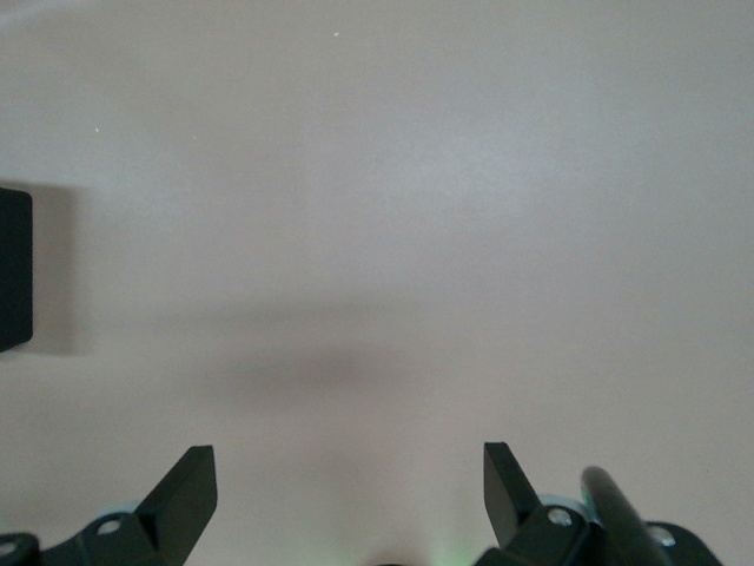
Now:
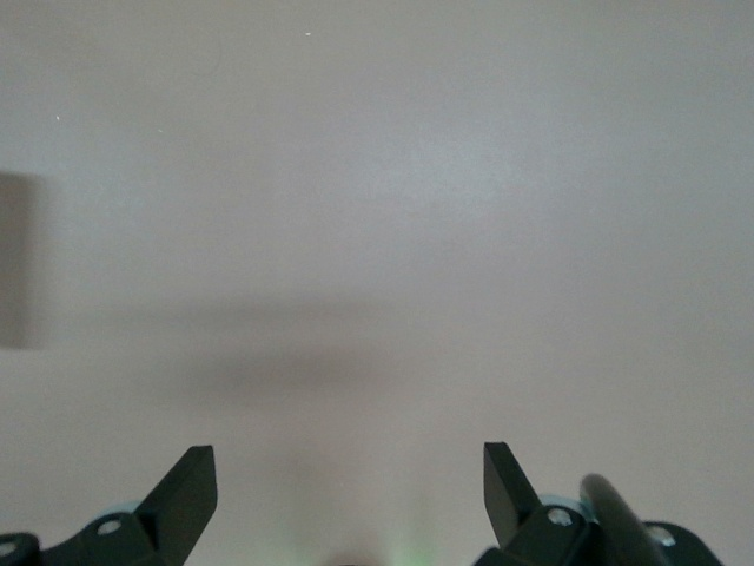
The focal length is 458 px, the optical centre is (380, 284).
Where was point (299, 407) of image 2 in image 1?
[337, 407]
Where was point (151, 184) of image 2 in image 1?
[187, 190]
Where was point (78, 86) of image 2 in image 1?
[115, 98]
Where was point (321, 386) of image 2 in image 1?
[358, 385]
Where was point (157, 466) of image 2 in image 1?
hidden
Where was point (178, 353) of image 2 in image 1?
[217, 355]
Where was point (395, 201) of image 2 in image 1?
[428, 197]
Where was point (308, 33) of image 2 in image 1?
[336, 34]
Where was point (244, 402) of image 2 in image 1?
[283, 403]
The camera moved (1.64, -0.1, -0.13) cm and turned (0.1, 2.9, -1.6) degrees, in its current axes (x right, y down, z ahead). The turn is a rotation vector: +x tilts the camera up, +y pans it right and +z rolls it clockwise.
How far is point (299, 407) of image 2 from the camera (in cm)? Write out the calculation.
In image 1: (337, 407)
Lens distortion: small
With the camera's turn undone = (337, 407) rotated by (-0.1, -2.9, 1.6) degrees = (310, 407)
Shift in x = 310 - 299 = 11 px
Pixels from centre = 310 - 380 = -70 px
Depth = (focal length * move right - pixels from centre * move ahead) / shift = (458 * 1.64 - (-70) * (-0.13)) / 11 = (751.12 - 9.1) / 11 = 742.02 / 11 = 67.5 cm
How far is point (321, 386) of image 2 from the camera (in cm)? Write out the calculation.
In image 1: (358, 385)
Lens distortion: small
With the camera's turn undone = (358, 385) rotated by (-0.1, -2.9, 1.6) degrees = (332, 385)
Shift in x = 332 - 321 = 11 px
Pixels from centre = 332 - 380 = -48 px
Depth = (focal length * move right - pixels from centre * move ahead) / shift = (458 * 1.64 - (-48) * (-0.13)) / 11 = (751.12 - 6.24) / 11 = 744.88 / 11 = 67.7 cm
